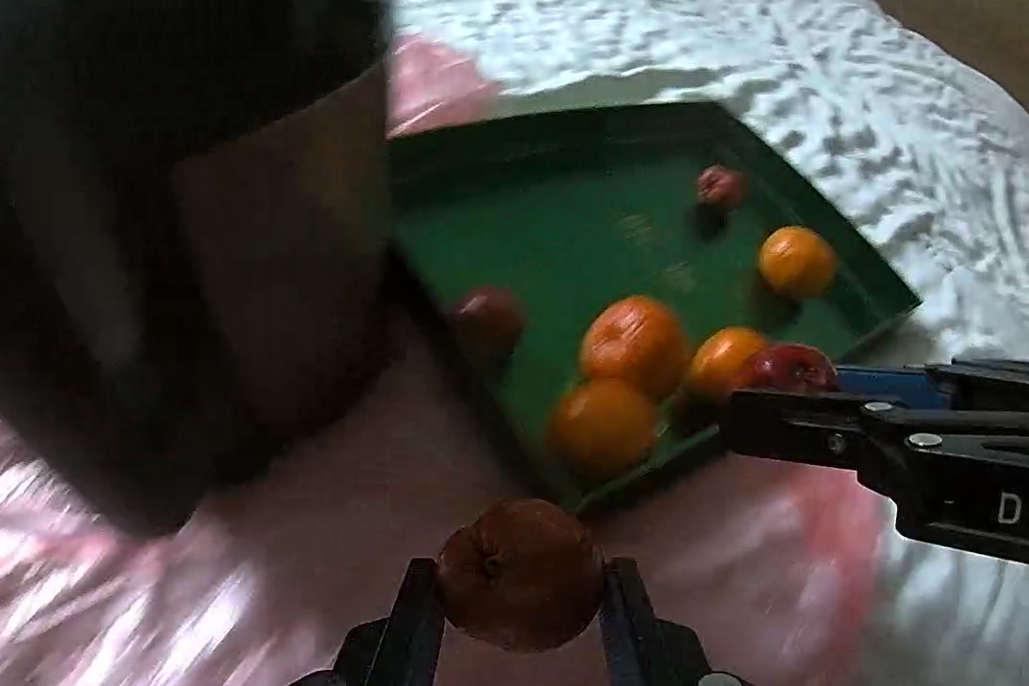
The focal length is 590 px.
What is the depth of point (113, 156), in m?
0.084
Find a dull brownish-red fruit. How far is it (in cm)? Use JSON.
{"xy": [520, 586], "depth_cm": 10.0}
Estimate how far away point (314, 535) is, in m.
0.194
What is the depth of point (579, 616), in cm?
10.4
